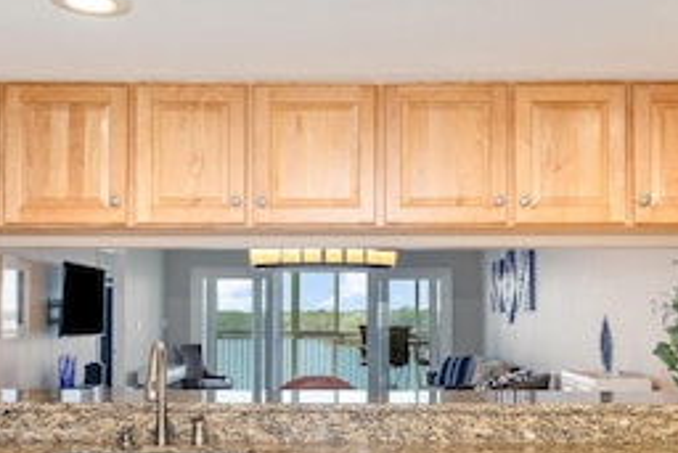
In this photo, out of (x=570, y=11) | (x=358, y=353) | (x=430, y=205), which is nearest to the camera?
(x=570, y=11)

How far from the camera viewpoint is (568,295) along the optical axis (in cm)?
648

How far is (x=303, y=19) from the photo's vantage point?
2.22 meters

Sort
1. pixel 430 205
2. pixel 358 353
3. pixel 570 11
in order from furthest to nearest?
1. pixel 358 353
2. pixel 430 205
3. pixel 570 11

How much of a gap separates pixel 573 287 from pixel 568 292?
109 mm

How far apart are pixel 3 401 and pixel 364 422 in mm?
1264

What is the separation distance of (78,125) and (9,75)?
253 mm

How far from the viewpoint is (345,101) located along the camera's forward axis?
2723 millimetres

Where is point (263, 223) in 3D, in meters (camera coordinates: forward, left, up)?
(2.71, 0.24, 0.00)

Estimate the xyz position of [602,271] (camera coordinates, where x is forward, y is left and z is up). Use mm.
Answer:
(5946, -1870, -332)

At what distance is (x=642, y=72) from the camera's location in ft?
8.64

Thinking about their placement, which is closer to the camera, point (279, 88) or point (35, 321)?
point (279, 88)

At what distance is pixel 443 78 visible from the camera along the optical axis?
268 cm

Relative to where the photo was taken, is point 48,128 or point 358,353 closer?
point 48,128

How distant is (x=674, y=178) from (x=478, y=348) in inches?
236

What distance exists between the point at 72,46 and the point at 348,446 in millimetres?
1497

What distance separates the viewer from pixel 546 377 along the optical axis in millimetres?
5798

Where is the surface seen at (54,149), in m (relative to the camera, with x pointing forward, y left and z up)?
(2.74, 0.91, 0.24)

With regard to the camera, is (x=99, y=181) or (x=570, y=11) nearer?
(x=570, y=11)

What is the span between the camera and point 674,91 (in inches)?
106

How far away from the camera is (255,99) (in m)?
2.73

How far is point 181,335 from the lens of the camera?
28.6ft

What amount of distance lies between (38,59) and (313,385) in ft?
10.5
